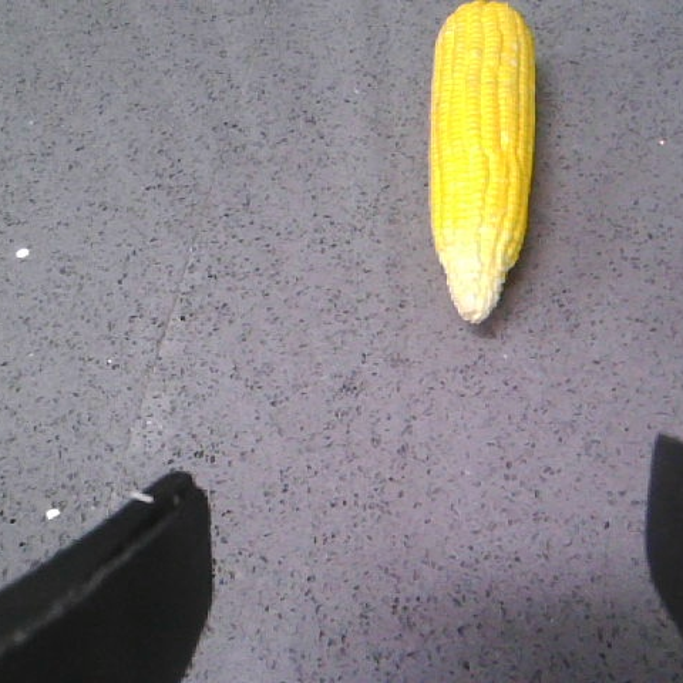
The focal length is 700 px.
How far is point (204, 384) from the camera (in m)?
0.294
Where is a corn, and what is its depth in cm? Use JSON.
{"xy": [483, 96], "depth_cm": 32.0}
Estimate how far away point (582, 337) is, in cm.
30.3
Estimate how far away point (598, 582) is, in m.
0.248
